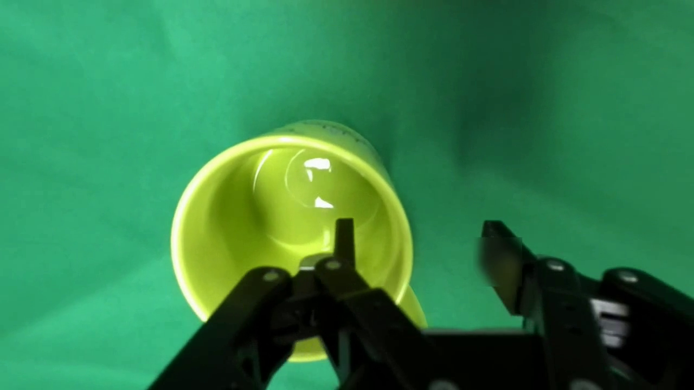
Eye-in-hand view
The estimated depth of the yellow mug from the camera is 22 cm.
